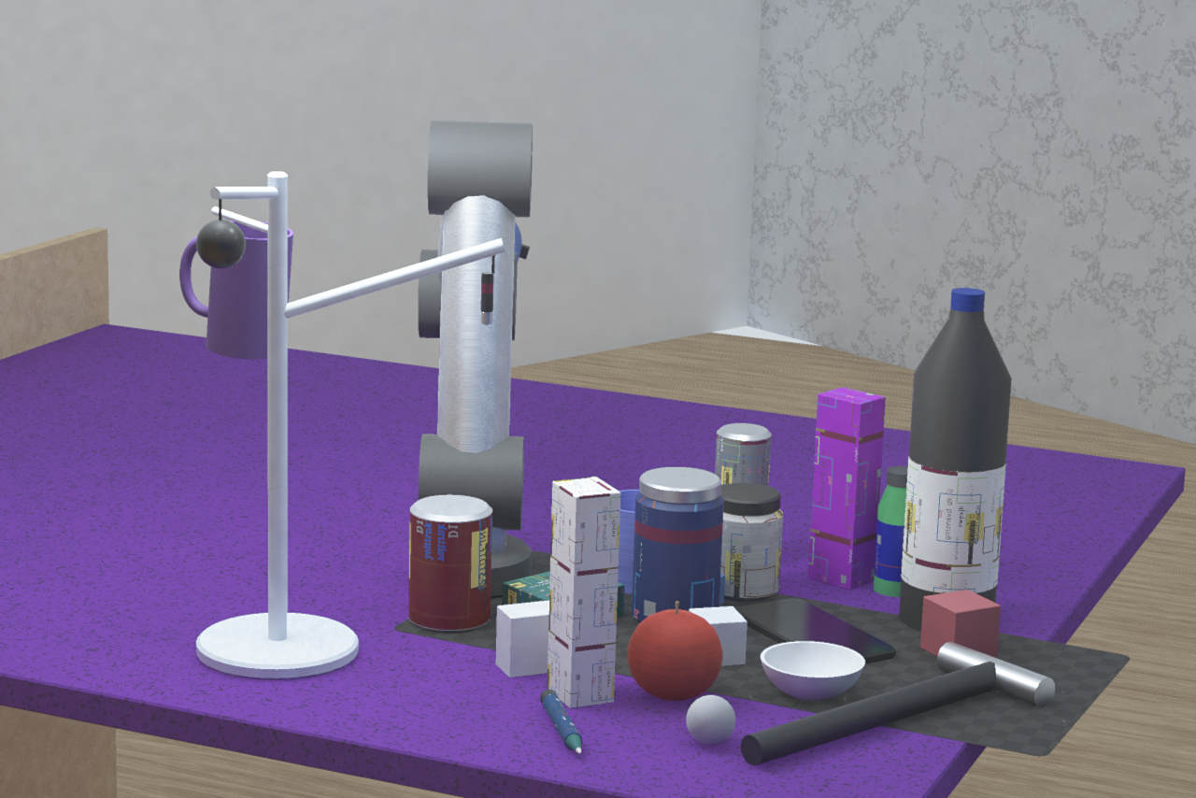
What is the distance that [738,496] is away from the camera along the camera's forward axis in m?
2.47

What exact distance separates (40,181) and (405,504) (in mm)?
3189

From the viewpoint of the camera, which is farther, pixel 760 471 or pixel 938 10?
pixel 938 10

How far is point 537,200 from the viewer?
21.952 feet

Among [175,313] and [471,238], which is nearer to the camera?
[471,238]

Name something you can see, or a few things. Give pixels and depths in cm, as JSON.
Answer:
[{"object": "marker", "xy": [562, 720], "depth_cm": 213.9}, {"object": "bottle", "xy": [956, 462], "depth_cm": 236.8}]

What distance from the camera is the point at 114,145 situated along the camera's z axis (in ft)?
19.14

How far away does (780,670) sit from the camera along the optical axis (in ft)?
7.28

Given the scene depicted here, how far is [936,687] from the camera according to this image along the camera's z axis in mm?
2213

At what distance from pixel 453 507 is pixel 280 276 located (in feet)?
0.94

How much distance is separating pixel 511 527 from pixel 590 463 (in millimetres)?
464

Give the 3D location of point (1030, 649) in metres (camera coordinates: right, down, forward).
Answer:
(0.388, 0.225, 2.378)

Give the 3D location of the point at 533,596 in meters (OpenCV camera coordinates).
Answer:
(-0.058, 0.178, 2.389)

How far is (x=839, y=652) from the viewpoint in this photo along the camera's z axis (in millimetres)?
2280

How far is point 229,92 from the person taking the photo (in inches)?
236.42

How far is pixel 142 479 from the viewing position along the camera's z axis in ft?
9.24

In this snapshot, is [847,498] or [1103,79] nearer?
[847,498]

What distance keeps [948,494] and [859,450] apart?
0.460 ft
